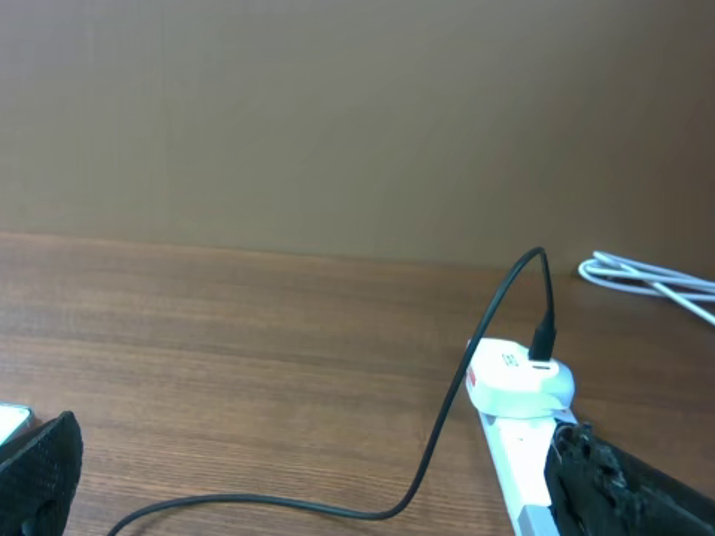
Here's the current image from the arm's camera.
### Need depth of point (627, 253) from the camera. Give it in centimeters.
roughly 65.7 centimeters

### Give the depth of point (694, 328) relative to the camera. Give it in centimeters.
roughly 55.9 centimeters

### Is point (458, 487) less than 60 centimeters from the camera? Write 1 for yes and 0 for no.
1

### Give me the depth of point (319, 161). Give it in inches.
roughly 23.4 inches

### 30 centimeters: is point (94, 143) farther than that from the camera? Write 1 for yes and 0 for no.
1

